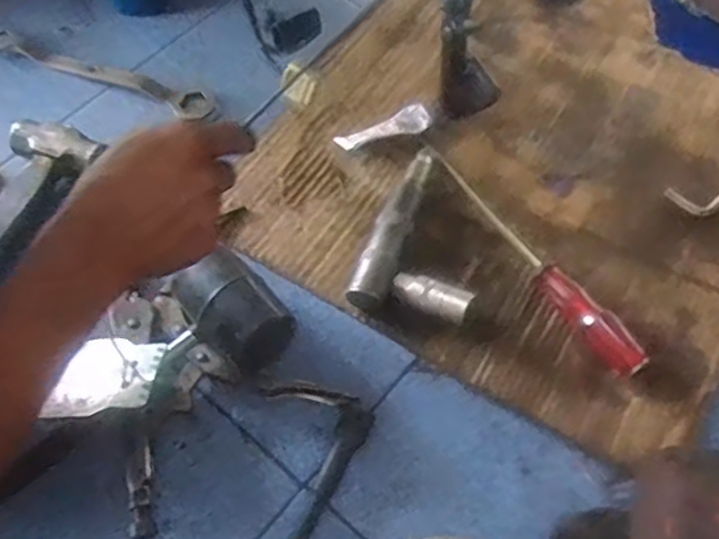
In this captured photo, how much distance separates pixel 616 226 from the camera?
0.636m

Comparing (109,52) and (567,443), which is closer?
(567,443)

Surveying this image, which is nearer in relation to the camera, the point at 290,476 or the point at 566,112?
the point at 290,476

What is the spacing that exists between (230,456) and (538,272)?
0.918ft

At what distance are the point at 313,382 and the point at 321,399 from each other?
0.014m

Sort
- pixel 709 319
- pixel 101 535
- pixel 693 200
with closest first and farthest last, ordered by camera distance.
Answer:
1. pixel 101 535
2. pixel 709 319
3. pixel 693 200

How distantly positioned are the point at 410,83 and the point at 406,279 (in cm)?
23.4

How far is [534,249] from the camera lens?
618 millimetres

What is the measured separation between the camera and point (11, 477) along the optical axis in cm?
47.5

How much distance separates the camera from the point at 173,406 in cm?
53.8

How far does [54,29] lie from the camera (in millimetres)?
754

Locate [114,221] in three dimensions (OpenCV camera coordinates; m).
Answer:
(-0.138, -0.027, 0.414)

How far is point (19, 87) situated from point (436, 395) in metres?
0.504

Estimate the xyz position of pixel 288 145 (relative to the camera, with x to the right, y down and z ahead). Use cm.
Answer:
(-6.5, -11.3, 67.8)

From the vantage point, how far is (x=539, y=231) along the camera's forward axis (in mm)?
629

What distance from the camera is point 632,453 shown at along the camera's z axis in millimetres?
527

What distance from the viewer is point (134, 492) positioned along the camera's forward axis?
0.507 meters

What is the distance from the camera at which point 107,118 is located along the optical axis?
69.5 cm

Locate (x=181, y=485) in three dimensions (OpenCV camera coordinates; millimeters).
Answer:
(-126, 153, 521)

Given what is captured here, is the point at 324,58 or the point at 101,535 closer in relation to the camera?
the point at 101,535

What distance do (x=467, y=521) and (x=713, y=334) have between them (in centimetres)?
24.6

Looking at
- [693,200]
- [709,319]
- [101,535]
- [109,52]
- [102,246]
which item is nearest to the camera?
[102,246]
